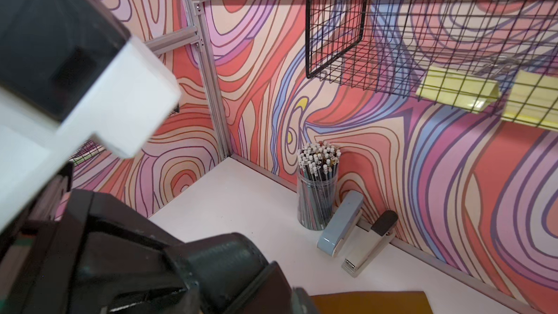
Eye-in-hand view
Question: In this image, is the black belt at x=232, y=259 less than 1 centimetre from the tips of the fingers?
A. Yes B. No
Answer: B. No

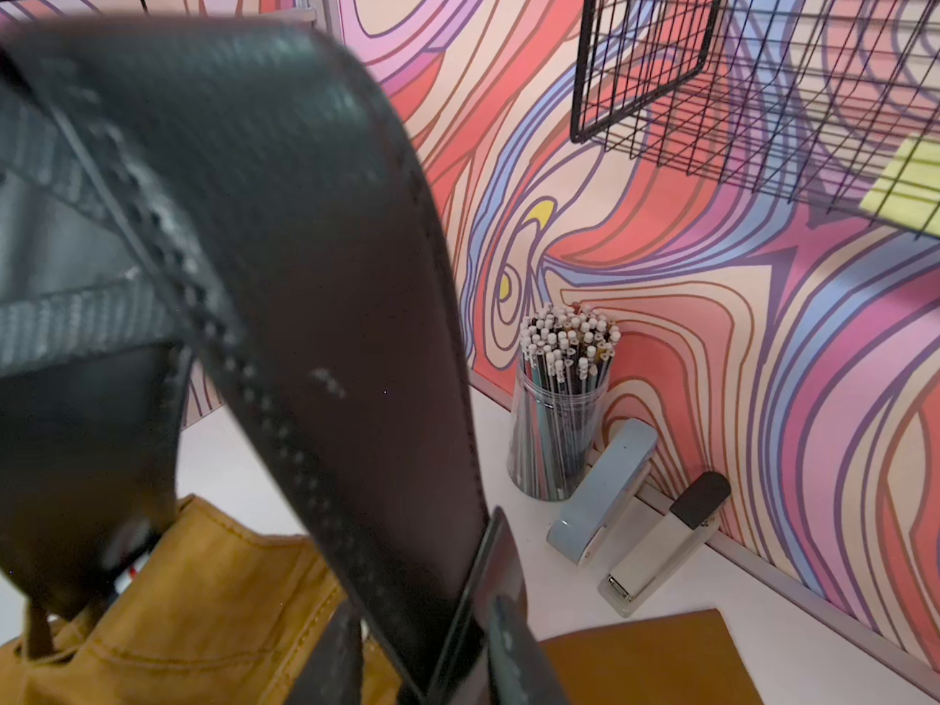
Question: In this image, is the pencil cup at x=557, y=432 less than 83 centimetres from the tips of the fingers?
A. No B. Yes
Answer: B. Yes

